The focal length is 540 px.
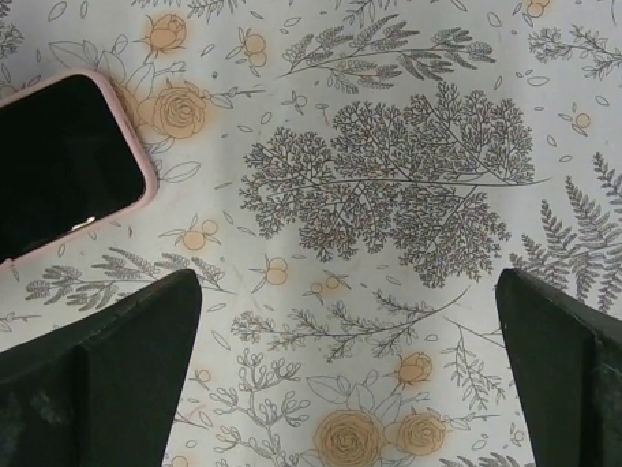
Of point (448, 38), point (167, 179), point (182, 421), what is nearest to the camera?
point (448, 38)

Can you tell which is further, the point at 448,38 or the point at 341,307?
the point at 341,307

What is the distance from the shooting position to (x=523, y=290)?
0.409 feet

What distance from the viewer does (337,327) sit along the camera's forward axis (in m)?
0.29

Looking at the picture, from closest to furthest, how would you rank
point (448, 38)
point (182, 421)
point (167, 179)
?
1. point (448, 38)
2. point (167, 179)
3. point (182, 421)

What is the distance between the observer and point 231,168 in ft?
0.93

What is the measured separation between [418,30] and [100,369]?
23.0cm

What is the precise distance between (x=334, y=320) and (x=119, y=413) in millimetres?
196

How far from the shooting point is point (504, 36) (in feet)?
0.86

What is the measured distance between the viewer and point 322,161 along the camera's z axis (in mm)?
280

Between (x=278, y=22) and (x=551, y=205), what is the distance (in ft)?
0.56

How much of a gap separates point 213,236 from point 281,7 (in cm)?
12.3

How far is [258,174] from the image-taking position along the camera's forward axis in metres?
0.28

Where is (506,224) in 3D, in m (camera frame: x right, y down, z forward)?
(0.105, -0.005, 0.280)

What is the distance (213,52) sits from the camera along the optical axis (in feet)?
0.90

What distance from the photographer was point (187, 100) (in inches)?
10.93

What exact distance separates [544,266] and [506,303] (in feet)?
0.54

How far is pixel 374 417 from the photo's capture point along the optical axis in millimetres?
303

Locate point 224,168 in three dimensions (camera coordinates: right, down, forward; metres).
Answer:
(-0.045, -0.034, 0.283)

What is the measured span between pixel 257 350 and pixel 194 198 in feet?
0.29

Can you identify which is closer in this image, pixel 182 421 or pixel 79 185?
pixel 79 185

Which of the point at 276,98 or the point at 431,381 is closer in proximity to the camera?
the point at 276,98

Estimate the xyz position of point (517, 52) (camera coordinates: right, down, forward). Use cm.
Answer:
(10.7, -9.3, 26.5)
